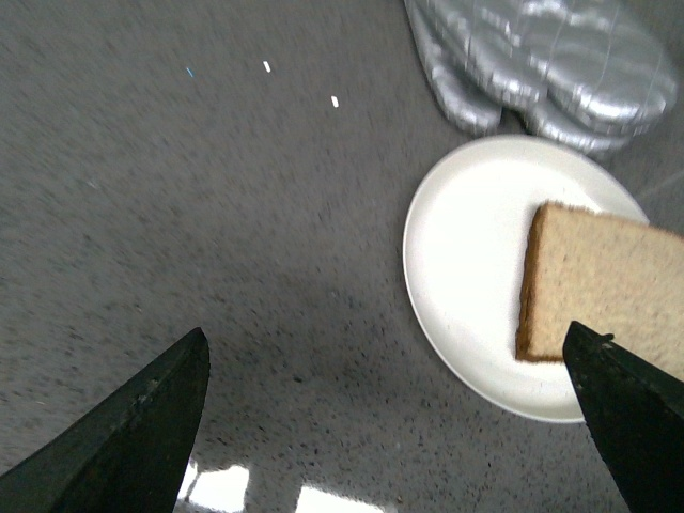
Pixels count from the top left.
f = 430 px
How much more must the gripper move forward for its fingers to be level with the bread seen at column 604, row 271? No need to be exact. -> 0.16 meters
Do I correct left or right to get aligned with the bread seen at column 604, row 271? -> right
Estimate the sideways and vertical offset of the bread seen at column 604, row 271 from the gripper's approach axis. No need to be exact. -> right: 0.16 meters, then down: 0.08 meters
